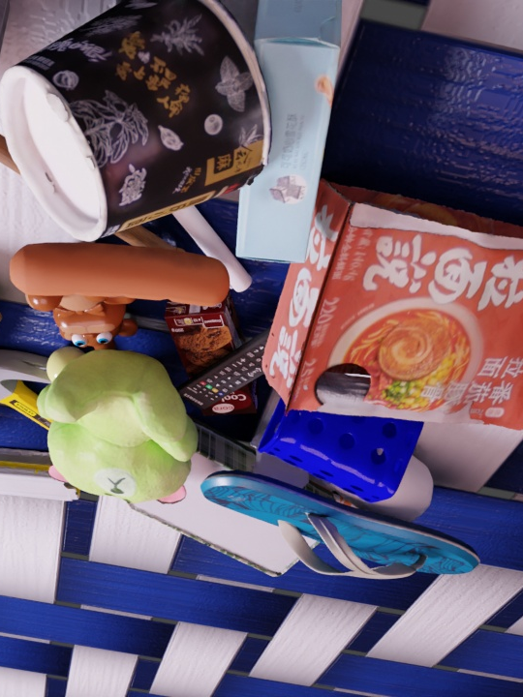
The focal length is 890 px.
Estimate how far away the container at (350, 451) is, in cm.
78.1
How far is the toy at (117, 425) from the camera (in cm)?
79.8
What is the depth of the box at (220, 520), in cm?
93.4
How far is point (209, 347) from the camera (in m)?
0.77
